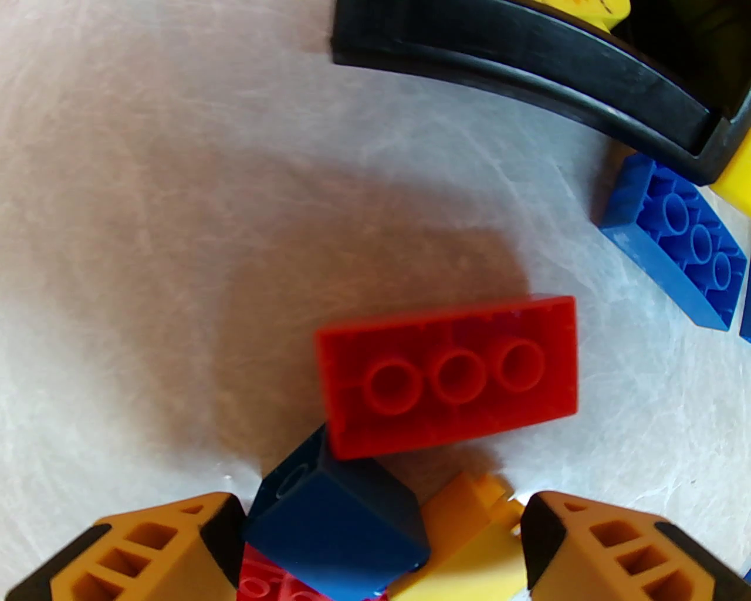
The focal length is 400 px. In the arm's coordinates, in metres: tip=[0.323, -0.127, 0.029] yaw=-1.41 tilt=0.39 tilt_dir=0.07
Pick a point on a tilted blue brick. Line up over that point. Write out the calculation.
Tilted blue brick: at (334, 529)
Where the gripper would land: (352, 495)
Error right in the picture ≈ -0.005 m
Error up in the picture ≈ -0.004 m
Picture right, in the arm's axes = (cos(yaw), sin(yaw)) = (cos(-1.41), sin(-1.41)) = (0.160, -0.987)
Picture up, in the arm's axes = (-sin(yaw), cos(yaw)) = (0.987, 0.160)
Move = error right × picture right + error up × picture up = -0.005 × (0.160, -0.987) + (-0.004) × (0.987, 0.160) = (-0.005, 0.004) m
Goal = tip + move = (0.323, -0.127) + (-0.005, 0.004) = (0.318, -0.123) m
Length of the move = √((-0.005)² + 0.004²) = 0.006 m
Lined up to begin with (within 0.02 m)? 0.006 < 0.02, so yes
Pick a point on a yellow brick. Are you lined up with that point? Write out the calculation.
Yellow brick: at (469, 529)
Where the gripper would land: (352, 495)
Error right in the picture ≈ 0.030 m
Error up in the picture ≈ -0.010 m
Picture right, in the arm's axes = (cos(yaw), sin(yaw)) = (cos(-1.41), sin(-1.41)) = (0.160, -0.987)
Picture up, in the arm's axes = (-sin(yaw), cos(yaw)) = (0.987, 0.160)
Move = error right × picture right + error up × picture up = 0.030 × (0.160, -0.987) + (-0.010) × (0.987, 0.160) = (-0.005, -0.031) m
Goal = tip + move = (0.323, -0.127) + (-0.005, -0.031) = (0.318, -0.158) m
Length of the move = √((-0.005)² + (-0.031)²) = 0.031 m
Lined up (within 0.02 m)? 0.031 ≥ 0.02, so no
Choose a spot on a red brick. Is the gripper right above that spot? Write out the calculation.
Red brick: at (449, 375)
Where the gripper would land: (352, 495)
Error right in the picture ≈ 0.024 m
Error up in the picture ≈ 0.031 m
Picture right, in the arm's axes = (cos(yaw), sin(yaw)) = (cos(-1.41), sin(-1.41)) = (0.160, -0.987)
Picture up, in the arm's axes = (-sin(yaw), cos(yaw)) = (0.987, 0.160)
Move = error right × picture right + error up × picture up = 0.024 × (0.160, -0.987) + 0.031 × (0.987, 0.160) = (0.034, -0.019) m
Goal = tip + move = (0.323, -0.127) + (0.034, -0.019) = (0.357, -0.146) m
Length of the move = √(0.034² + (-0.019)²) = 0.039 m
Lined up (within 0.02 m)? 0.039 ≥ 0.02, so no
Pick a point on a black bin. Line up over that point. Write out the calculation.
Black bin: at (528, 53)
Where the gripper would land: (352, 495)
Error right in the picture ≈ 0.040 m
Error up in the picture ≈ 0.107 m
Picture right, in the arm's axes = (cos(yaw), sin(yaw)) = (cos(-1.41), sin(-1.41)) = (0.160, -0.987)
Picture up, in the arm's axes = (-sin(yaw), cos(yaw)) = (0.987, 0.160)
Move = error right × picture right + error up × picture up = 0.040 × (0.160, -0.987) + 0.107 × (0.987, 0.160) = (0.112, -0.022) m
Goal = tip + move = (0.323, -0.127) + (0.112, -0.022) = (0.435, -0.149) m
Length of the move = √(0.112² + (-0.022)²) = 0.114 m
Lined up to begin with (within 0.02 m)? 0.114 ≥ 0.02, so no
